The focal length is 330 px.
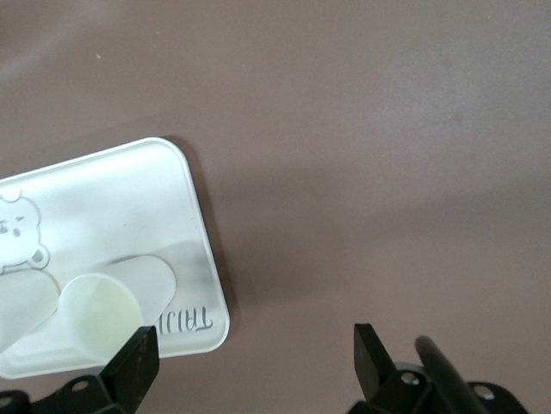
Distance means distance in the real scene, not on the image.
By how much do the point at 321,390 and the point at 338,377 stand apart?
0.02 meters

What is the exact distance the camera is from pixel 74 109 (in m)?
0.33

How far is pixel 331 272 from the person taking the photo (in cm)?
31.9

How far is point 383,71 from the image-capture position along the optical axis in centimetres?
28.4

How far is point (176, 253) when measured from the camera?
33.6 cm

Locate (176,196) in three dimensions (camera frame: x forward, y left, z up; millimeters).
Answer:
(325, 98, 12)

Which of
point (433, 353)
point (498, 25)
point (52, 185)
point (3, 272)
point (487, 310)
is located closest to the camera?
point (433, 353)

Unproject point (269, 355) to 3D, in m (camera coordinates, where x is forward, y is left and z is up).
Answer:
(0.343, 0.009, -0.152)

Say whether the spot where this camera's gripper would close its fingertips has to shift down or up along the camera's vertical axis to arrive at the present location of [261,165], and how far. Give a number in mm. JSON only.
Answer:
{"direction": "up", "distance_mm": 100}

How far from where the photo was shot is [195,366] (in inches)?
14.11

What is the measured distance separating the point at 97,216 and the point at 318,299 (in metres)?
0.24

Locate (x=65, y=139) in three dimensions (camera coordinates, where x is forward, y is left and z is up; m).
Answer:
(0.339, 0.217, 0.071)

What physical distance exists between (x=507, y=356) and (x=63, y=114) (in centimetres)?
49.0

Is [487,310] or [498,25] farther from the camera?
[487,310]

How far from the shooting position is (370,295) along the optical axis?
1.039ft

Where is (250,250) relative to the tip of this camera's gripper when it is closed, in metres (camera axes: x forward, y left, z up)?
(0.164, 0.015, 0.018)

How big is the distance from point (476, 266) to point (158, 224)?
0.30 m

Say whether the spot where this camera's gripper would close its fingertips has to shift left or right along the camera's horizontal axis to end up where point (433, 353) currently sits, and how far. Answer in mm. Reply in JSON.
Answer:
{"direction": "right", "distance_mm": 73}

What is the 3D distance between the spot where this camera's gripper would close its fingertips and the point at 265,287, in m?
0.17

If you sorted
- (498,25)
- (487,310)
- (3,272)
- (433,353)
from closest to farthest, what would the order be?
1. (433,353)
2. (498,25)
3. (487,310)
4. (3,272)

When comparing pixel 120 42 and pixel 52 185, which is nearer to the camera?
pixel 120 42

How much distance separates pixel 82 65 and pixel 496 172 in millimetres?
397

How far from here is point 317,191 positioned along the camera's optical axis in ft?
1.01

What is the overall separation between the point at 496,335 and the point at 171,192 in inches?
13.14

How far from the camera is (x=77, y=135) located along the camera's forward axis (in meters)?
0.34

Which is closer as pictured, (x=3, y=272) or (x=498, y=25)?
(x=498, y=25)

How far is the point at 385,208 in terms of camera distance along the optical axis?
0.30m
